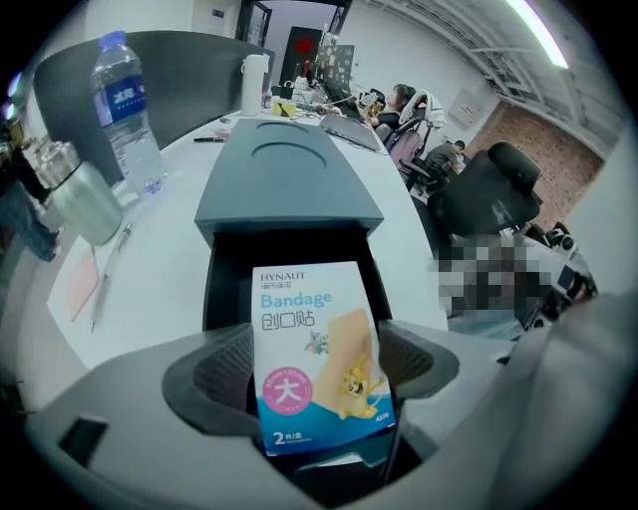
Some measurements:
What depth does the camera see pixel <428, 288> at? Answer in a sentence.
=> From the lens, pixel <428, 288> is about 7.7 in away.
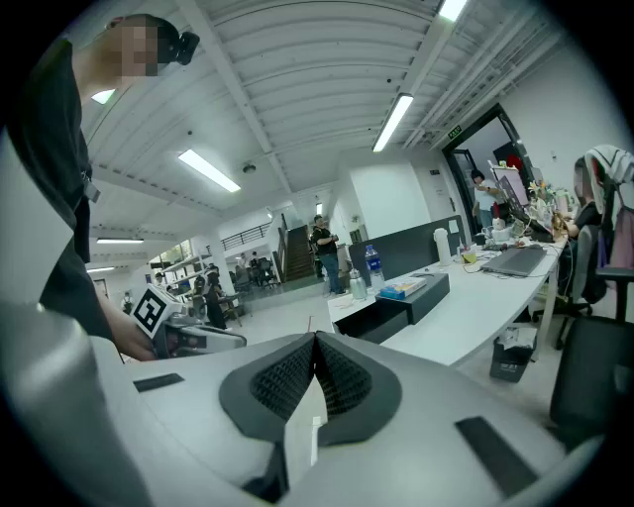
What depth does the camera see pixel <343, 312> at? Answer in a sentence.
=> From the lens, pixel <343, 312> is about 23.1 in away.
